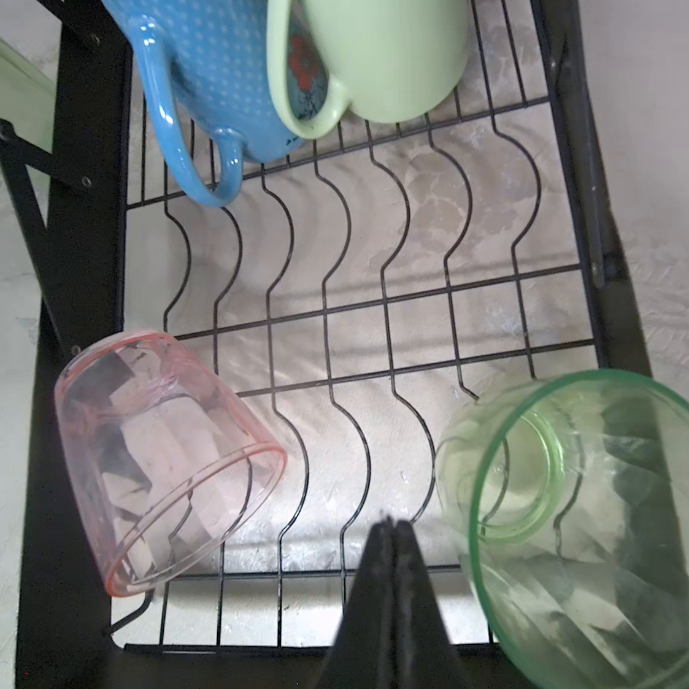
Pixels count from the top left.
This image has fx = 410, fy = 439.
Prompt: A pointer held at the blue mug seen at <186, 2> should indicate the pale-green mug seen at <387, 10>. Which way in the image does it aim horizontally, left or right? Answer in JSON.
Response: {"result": "right"}

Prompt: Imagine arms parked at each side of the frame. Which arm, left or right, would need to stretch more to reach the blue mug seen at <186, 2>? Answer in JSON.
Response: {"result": "right"}

